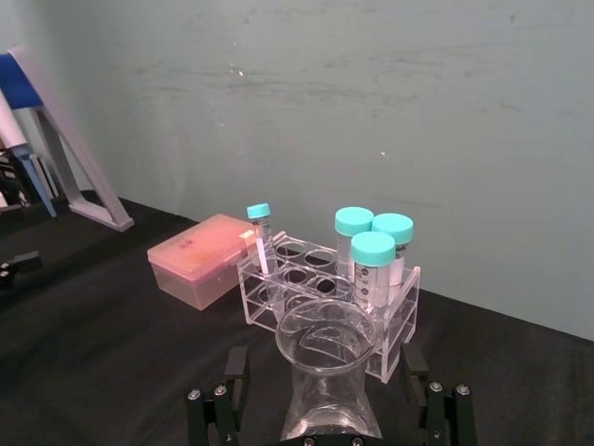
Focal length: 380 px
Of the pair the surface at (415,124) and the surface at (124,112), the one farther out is the surface at (124,112).
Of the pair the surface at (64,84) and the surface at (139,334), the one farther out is the surface at (64,84).
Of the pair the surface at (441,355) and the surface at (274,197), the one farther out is the surface at (274,197).
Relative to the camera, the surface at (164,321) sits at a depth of 41 centimeters.
